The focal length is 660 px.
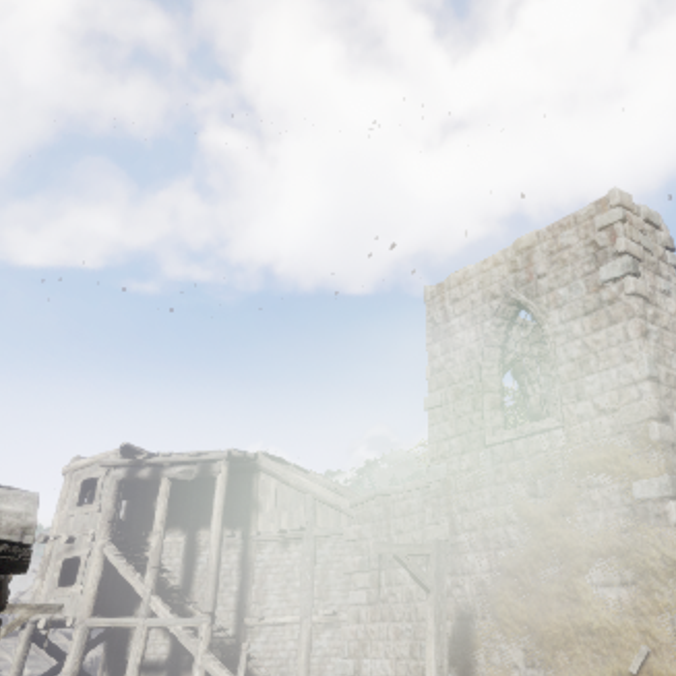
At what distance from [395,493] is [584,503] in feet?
23.8

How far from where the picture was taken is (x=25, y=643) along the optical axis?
26023 mm

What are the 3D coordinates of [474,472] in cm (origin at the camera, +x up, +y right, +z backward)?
(-292, 306, -1424)

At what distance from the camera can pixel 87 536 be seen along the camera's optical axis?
26611 millimetres

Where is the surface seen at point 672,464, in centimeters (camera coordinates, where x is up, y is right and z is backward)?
(-220, 579, -1068)

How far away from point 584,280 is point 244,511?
18.4 metres

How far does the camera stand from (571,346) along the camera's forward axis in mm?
12730

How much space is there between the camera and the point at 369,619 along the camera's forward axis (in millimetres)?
18072

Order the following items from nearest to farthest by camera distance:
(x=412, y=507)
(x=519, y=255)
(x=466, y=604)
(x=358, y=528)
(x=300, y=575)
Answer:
(x=466, y=604)
(x=519, y=255)
(x=412, y=507)
(x=358, y=528)
(x=300, y=575)

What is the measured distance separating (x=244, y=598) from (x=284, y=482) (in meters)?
4.21

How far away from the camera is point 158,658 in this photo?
26164mm

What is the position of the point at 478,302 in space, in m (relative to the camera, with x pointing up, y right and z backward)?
(0.82, 3.44, -15.39)

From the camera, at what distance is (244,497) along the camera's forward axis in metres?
27.4

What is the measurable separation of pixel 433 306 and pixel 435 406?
2642mm

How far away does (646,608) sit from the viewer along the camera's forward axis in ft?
33.7

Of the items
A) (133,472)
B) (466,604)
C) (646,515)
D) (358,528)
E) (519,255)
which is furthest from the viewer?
(133,472)

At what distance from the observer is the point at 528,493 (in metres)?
12.9

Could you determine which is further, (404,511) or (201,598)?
(201,598)

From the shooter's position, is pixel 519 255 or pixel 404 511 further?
pixel 404 511

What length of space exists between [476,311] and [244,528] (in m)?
15.5

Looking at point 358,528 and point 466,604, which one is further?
point 358,528

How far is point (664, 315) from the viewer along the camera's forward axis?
40.1ft

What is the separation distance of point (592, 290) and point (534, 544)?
200 inches
